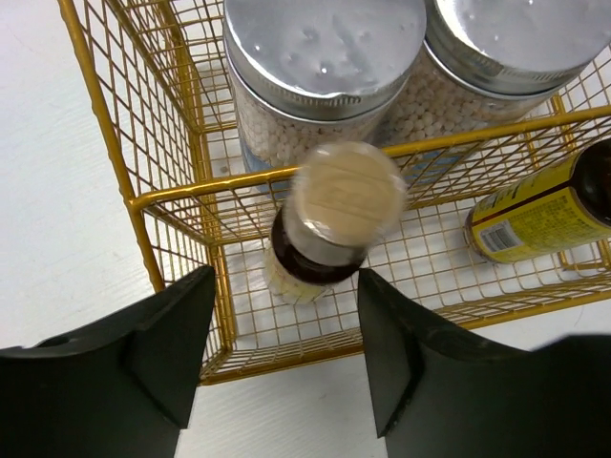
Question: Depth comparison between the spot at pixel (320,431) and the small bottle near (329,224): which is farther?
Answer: That would be the spot at pixel (320,431).

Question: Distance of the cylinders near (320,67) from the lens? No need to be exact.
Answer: 10 cm.

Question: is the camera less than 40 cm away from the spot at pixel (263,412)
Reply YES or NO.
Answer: YES

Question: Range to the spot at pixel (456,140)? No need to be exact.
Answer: 13 cm from the camera.

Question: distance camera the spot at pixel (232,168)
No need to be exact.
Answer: Depth: 28 cm.

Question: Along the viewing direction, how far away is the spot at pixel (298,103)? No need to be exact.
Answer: Looks like 10 cm.

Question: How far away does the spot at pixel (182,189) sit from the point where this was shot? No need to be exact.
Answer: The camera is 12 cm from the spot at pixel (182,189).

